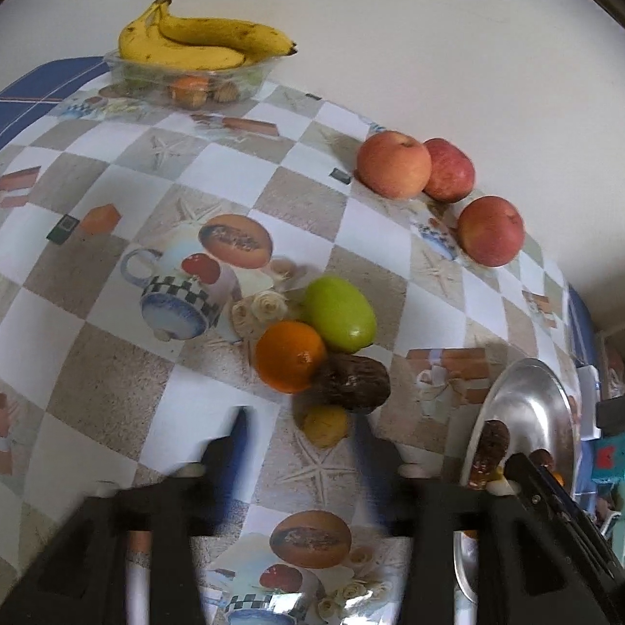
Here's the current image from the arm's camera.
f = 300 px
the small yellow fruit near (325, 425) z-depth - 15.2 centimeters.
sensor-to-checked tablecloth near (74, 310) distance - 14.7 centimeters.
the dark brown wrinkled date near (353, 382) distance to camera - 14.2 centimeters.
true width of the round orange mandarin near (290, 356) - 3.4 centimeters.
